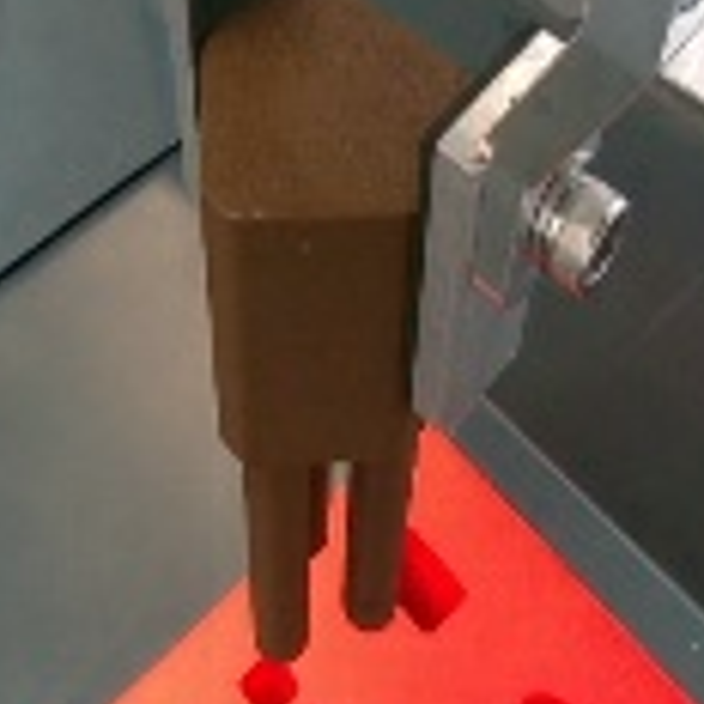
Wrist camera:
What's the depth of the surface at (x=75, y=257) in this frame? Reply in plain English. Approximately 21.4 in.
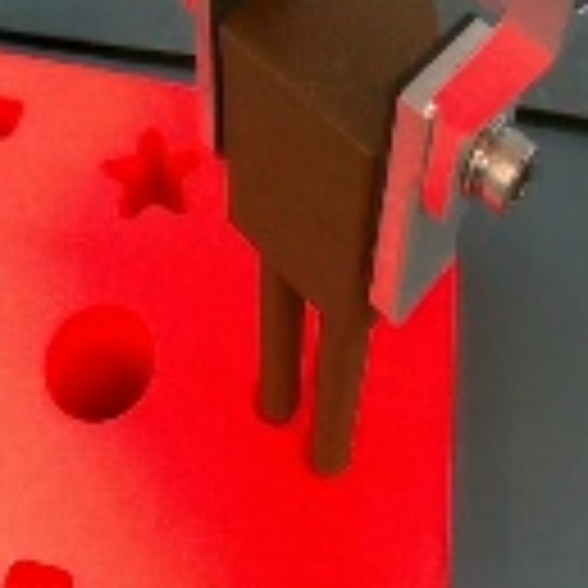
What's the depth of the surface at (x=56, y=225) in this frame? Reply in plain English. Approximately 10.1 in.
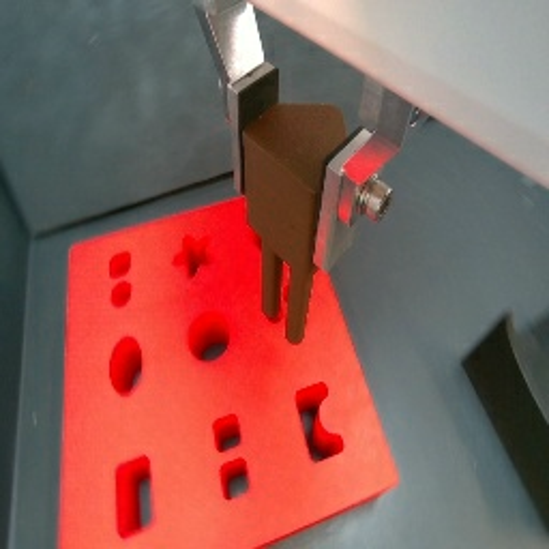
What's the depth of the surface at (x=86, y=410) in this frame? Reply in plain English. Approximately 10.1 in.
